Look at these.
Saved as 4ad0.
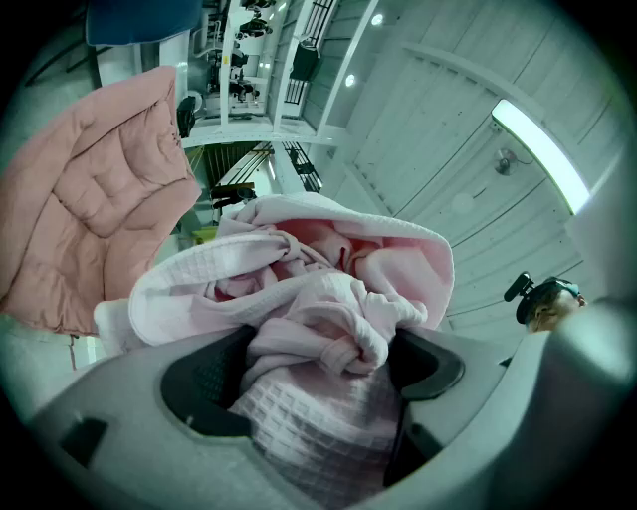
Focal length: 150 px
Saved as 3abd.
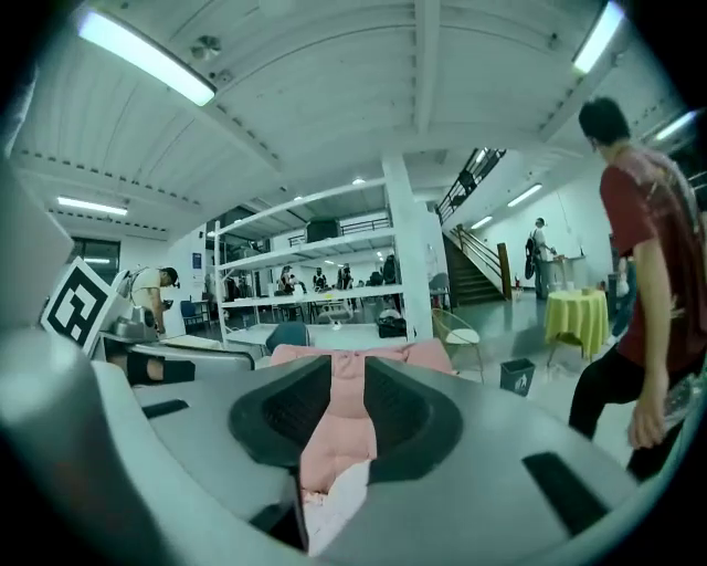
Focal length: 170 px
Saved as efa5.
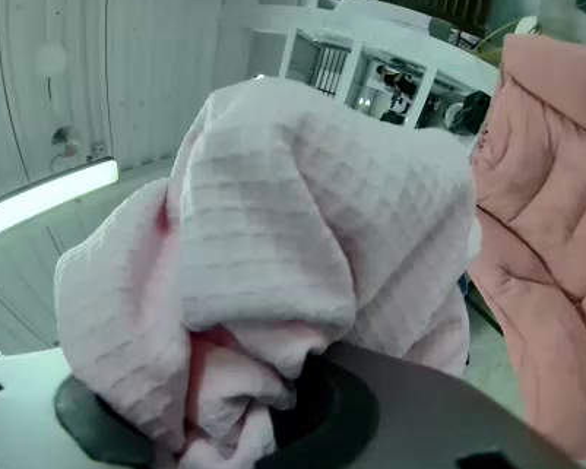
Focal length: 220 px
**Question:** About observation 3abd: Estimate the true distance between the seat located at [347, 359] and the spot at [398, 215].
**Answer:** 1.05 metres

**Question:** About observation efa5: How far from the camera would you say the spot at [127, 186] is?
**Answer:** 1.62 metres

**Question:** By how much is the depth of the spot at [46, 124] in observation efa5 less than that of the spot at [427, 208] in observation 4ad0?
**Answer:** 0.73 metres

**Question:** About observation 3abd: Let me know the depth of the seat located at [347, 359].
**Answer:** 0.56 metres

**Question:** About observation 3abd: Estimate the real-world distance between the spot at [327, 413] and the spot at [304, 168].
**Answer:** 2.60 metres

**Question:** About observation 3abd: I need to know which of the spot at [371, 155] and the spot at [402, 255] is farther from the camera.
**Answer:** the spot at [371, 155]

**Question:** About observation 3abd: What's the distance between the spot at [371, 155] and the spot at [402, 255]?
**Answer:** 1.47 metres

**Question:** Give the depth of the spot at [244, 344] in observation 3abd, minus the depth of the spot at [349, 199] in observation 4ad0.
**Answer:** -1.02 metres

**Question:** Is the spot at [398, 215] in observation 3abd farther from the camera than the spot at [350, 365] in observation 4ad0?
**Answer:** yes

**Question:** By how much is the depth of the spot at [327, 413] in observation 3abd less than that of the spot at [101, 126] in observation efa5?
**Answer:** 0.68 metres

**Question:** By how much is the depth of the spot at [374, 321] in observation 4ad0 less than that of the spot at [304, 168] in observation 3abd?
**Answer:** 1.96 metres

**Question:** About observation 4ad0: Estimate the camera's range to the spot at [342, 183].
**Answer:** 2.65 metres

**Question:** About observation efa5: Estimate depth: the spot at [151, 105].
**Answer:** 1.49 metres

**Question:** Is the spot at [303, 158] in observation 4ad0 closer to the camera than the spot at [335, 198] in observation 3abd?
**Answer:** no

